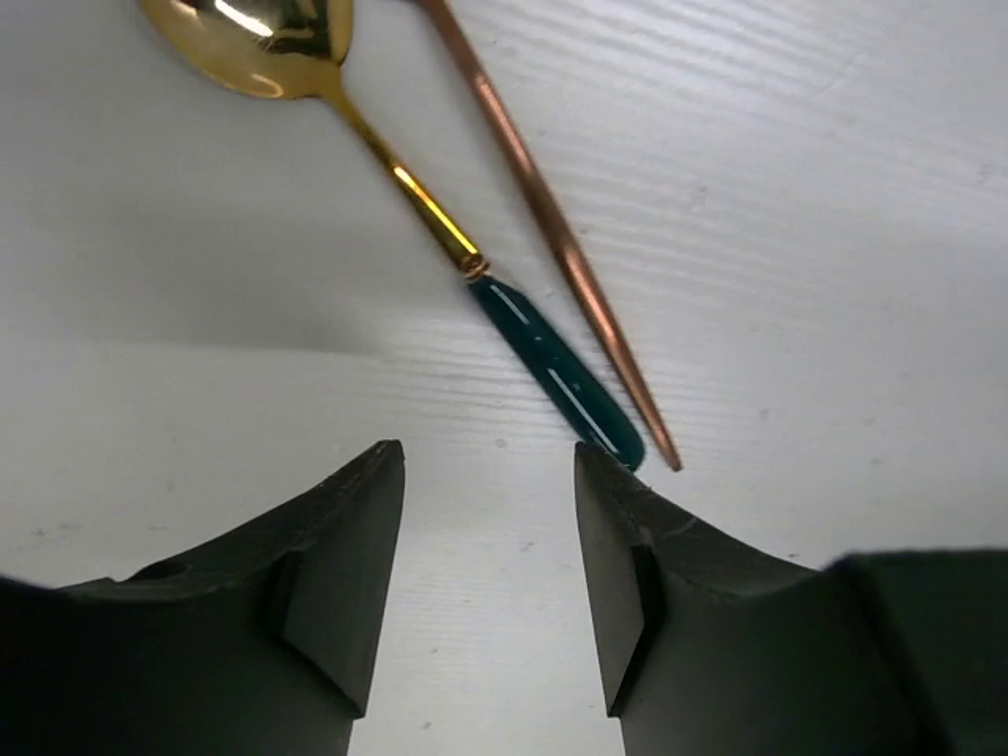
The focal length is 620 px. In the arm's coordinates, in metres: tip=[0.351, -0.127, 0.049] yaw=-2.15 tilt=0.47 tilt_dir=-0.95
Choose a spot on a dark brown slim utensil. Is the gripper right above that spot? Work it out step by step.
Dark brown slim utensil: pixel (555, 227)
Going straight down, the gripper lands at: (467, 391)
Error right in the picture ~ 0.024 m
Error up in the picture ~ 0.047 m
Picture right, in the arm's axes = (cos(yaw), sin(yaw)) = (cos(-2.15), sin(-2.15)) = (-0.547, -0.837)
Picture up, in the arm's axes = (-sin(yaw), cos(yaw)) = (0.837, -0.547)
Move = error right * picture right + error up * picture up = 0.024 * (-0.547, -0.837) + 0.047 * (0.837, -0.547) = (0.026, -0.046) m
Goal = tip + move = (0.351, -0.127) + (0.026, -0.046) = (0.377, -0.173) m
Distance to move = sqrt(0.026**2 + (-0.046)**2) = 0.053 m
Lined up (within 0.02 m)? 0.053 >= 0.02, so no
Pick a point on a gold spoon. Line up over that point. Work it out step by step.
Gold spoon: pixel (268, 48)
Going straight down, the gripper lands at: (467, 391)
Error right in the picture ~ -0.039 m
Error up in the picture ~ 0.088 m
Picture right, in the arm's axes = (cos(yaw), sin(yaw)) = (cos(-2.15), sin(-2.15)) = (-0.547, -0.837)
Picture up, in the arm's axes = (-sin(yaw), cos(yaw)) = (0.837, -0.547)
Move = error right * picture right + error up * picture up = -0.039 * (-0.547, -0.837) + 0.088 * (0.837, -0.547) = (0.095, -0.015) m
Goal = tip + move = (0.351, -0.127) + (0.095, -0.015) = (0.446, -0.142) m
Distance to move = sqrt(0.095**2 + (-0.015)**2) = 0.096 m
Lined up before the move (within 0.02 m)? 0.096 >= 0.02, so no
